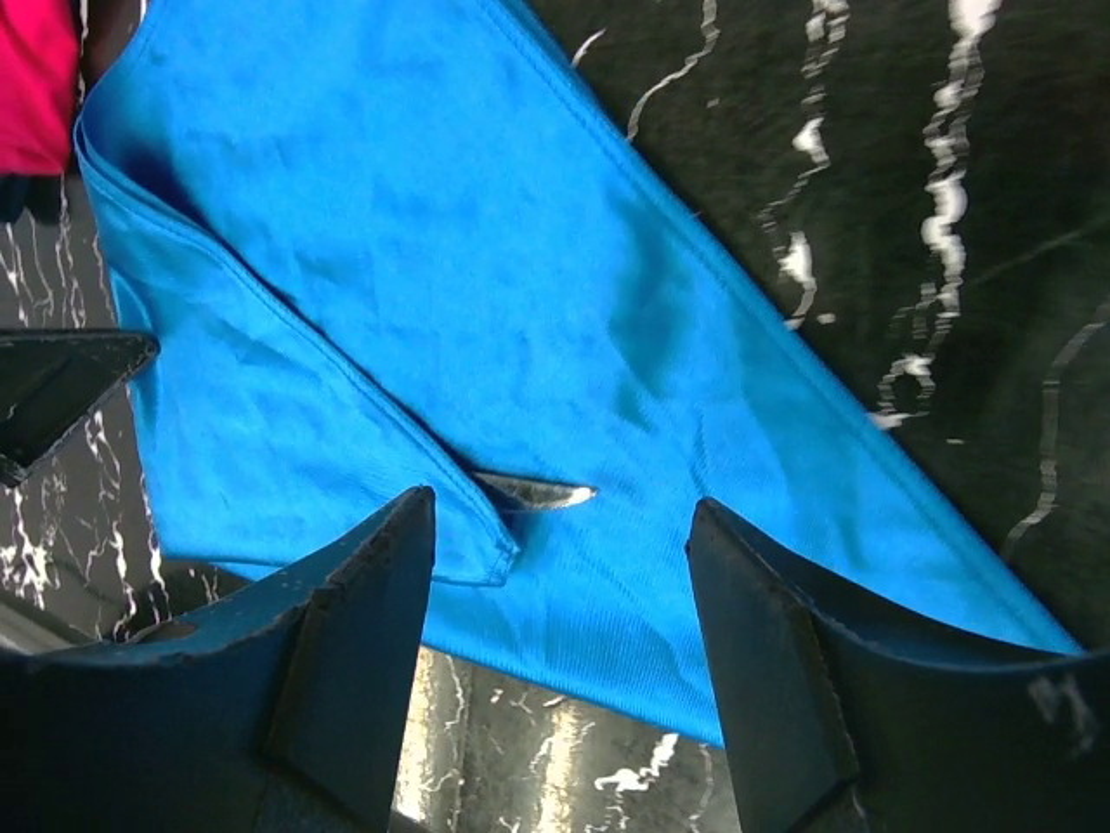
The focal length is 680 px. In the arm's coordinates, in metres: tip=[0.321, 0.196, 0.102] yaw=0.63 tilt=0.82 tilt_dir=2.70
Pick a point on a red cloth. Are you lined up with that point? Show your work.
Red cloth: at (40, 44)
Spot straight below the gripper: (676, 441)
Offset right in the picture ≈ -0.298 m
Offset up in the picture ≈ 0.165 m
Picture right, in the arm's axes = (cos(yaw), sin(yaw)) = (cos(0.63), sin(0.63)) = (0.808, 0.589)
Picture up, in the arm's axes = (-sin(yaw), cos(yaw)) = (-0.589, 0.808)
Move = offset right × picture right + offset up × picture up = -0.298 × (0.808, 0.589) + 0.165 × (-0.589, 0.808) = (-0.338, -0.042) m
Goal = tip + move = (0.321, 0.196) + (-0.338, -0.042) = (-0.017, 0.154) m
Distance to move = √((-0.338)² + (-0.042)²) = 0.341 m
Lined up (within 0.02 m)? 0.341 ≥ 0.02, so no
